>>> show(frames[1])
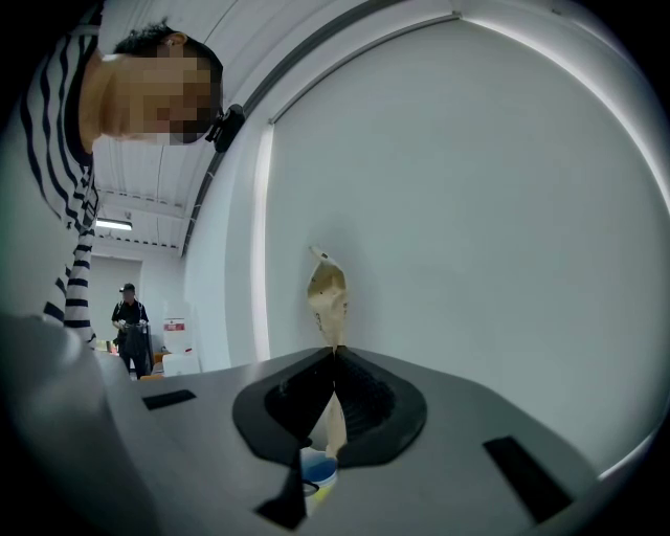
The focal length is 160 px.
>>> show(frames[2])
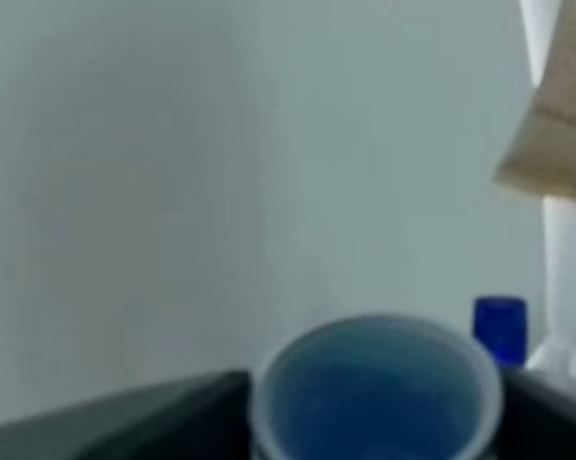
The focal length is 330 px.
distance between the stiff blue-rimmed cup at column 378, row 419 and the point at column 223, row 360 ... 28 centimeters
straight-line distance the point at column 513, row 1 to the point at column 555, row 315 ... 116 centimeters
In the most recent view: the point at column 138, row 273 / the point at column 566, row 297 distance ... 132 centimeters
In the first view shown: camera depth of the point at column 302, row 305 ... 47 centimeters
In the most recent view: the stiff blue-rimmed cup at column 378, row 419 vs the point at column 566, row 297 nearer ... The stiff blue-rimmed cup at column 378, row 419
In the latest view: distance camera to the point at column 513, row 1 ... 74 centimeters
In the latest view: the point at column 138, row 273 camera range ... 31 centimeters
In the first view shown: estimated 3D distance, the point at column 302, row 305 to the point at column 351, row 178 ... 41 centimeters
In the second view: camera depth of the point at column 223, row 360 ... 35 centimeters
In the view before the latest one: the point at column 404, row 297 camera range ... 31 centimeters
